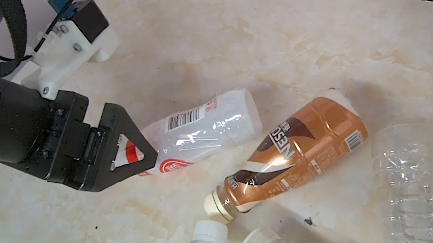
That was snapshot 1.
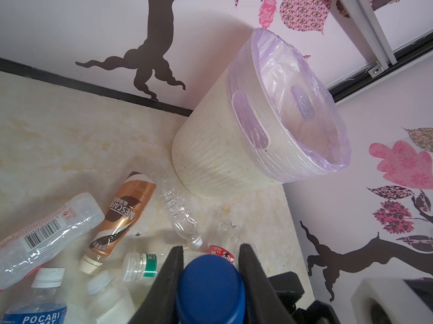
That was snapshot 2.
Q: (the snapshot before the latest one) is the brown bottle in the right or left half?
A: Right.
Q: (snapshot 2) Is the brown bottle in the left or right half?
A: Left.
